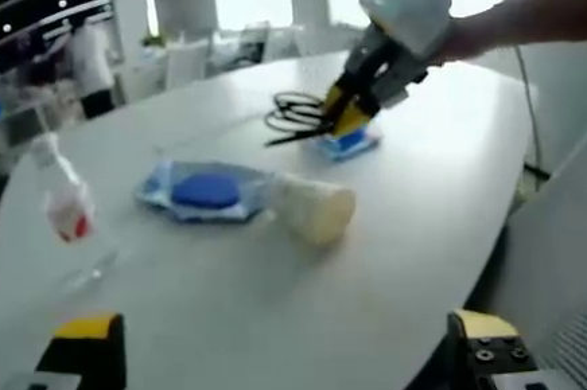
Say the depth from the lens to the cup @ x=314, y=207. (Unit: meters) 0.280 m.
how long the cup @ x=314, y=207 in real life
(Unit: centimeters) 9.3 cm.
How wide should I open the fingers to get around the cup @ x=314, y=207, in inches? 2.5 in.
